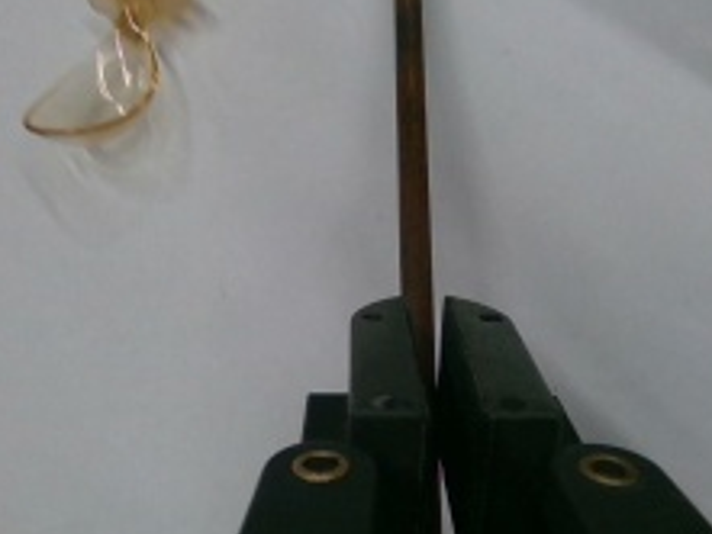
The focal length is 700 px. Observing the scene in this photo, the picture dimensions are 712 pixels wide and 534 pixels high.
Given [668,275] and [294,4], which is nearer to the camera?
[668,275]

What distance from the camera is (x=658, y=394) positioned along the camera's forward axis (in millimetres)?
131

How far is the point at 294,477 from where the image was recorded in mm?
67

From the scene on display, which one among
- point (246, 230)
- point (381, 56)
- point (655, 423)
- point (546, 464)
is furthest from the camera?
point (381, 56)

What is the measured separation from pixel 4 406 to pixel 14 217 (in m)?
0.046

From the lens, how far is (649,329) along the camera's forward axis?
0.137m

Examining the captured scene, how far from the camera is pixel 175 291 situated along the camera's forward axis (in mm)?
149

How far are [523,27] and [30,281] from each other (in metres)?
0.131

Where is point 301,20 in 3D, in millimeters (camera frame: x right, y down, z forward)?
(-14, -63, 183)

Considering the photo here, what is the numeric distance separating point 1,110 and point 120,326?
0.072m

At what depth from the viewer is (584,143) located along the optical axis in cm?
15.9

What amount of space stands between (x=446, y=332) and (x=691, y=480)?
0.200ft

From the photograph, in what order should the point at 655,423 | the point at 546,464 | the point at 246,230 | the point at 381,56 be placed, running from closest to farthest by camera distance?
the point at 546,464, the point at 655,423, the point at 246,230, the point at 381,56

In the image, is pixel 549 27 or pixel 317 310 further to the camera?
pixel 549 27

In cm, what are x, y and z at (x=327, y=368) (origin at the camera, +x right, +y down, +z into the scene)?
(-0.6, 2.0, 13.8)

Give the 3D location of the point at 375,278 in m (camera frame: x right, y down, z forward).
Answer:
(0.004, 0.003, 0.147)

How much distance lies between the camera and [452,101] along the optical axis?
0.167 metres

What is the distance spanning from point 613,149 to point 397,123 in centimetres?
4.9

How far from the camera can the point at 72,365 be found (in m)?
0.143

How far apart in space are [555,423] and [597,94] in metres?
0.115

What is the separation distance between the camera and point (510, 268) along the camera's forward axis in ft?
0.478

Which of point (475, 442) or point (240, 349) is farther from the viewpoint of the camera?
point (240, 349)

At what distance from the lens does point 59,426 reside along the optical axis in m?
0.137
